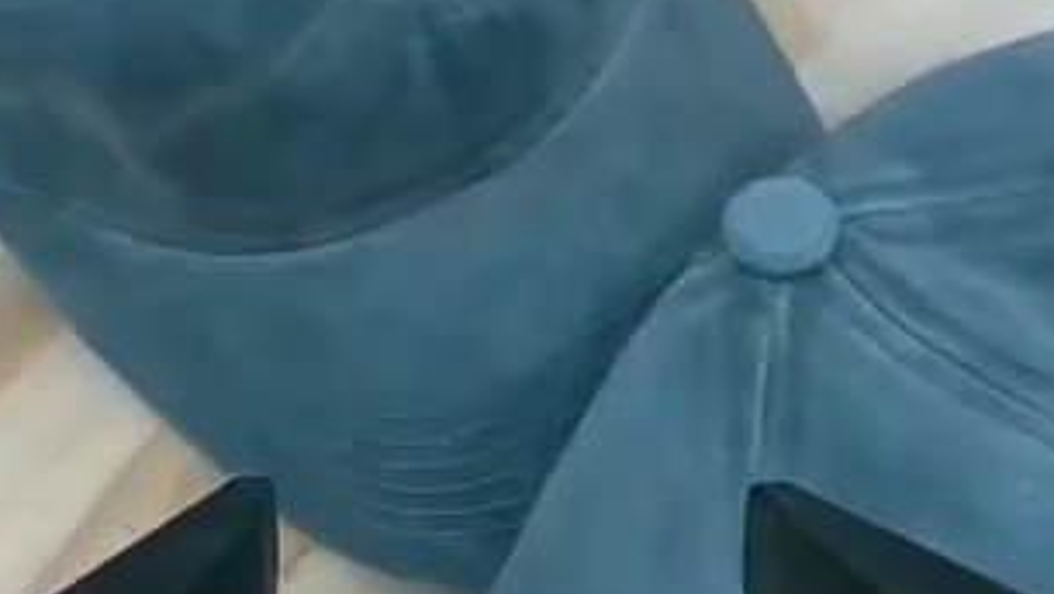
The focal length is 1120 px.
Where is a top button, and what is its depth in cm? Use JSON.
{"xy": [779, 215], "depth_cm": 16.7}
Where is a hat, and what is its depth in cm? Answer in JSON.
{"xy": [986, 336], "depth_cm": 16.7}
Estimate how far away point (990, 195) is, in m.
0.175
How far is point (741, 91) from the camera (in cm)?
21.4
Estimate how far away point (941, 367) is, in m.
0.166
